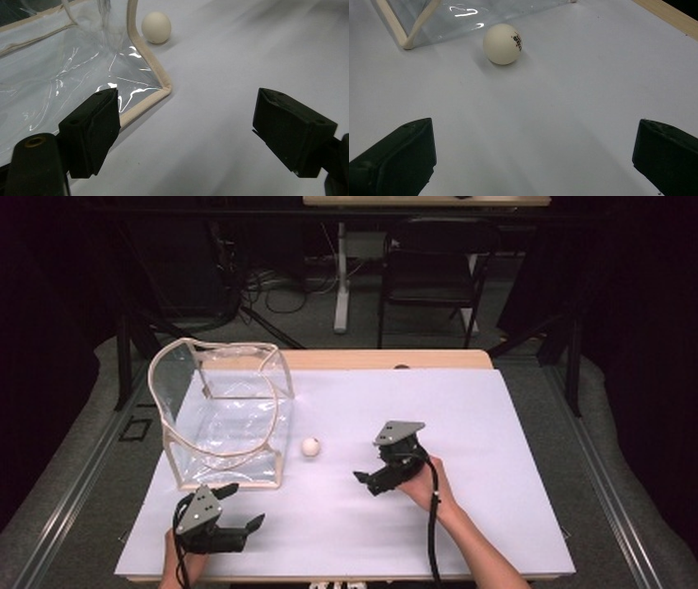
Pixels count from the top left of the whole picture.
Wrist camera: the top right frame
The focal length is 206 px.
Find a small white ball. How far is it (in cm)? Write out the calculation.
Position in the image: (503, 43)
Edges: (502, 23), (502, 64)
Size in the image = 64 - 23 = 41 px
Real size ≈ 3.9 cm
Distance = focal length · real size / size in the image = 206 · 3.9 / 41 = 19.6 cm
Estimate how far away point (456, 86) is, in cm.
19.9
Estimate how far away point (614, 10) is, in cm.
29.6
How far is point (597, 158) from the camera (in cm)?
16.9
